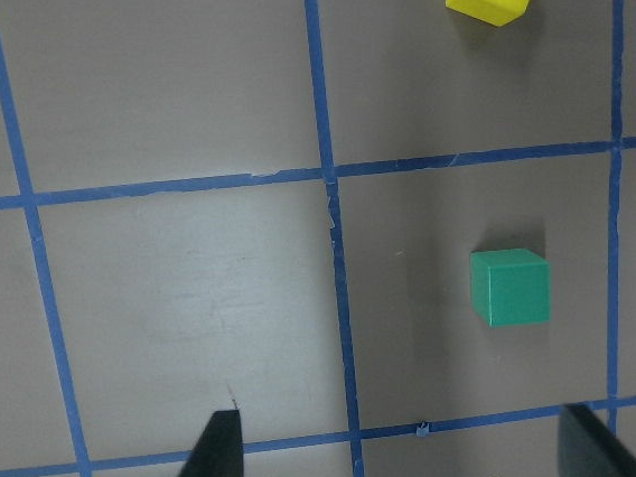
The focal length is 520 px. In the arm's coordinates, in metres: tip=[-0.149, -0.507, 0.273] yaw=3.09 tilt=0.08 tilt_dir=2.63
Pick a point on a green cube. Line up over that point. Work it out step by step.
Green cube: pixel (510, 286)
Spot straight below the gripper: (348, 252)
Gap right in the picture ~ 0.121 m
Gap up in the picture ~ -0.022 m
Picture right, in the arm's axes = (cos(yaw), sin(yaw)) = (cos(3.09), sin(3.09)) = (-0.999, 0.052)
Picture up, in the arm's axes = (-sin(yaw), cos(yaw)) = (-0.052, -0.999)
Move = gap right * picture right + gap up * picture up = 0.121 * (-0.999, 0.052) + (-0.022) * (-0.052, -0.999) = (-0.120, 0.028) m
Goal = tip + move = (-0.149, -0.507) + (-0.120, 0.028) = (-0.269, -0.479) m
Length of the move = sqrt((-0.120)**2 + 0.028**2) = 0.123 m
Lined up already (within 0.02 m)? 0.123 >= 0.02, so no
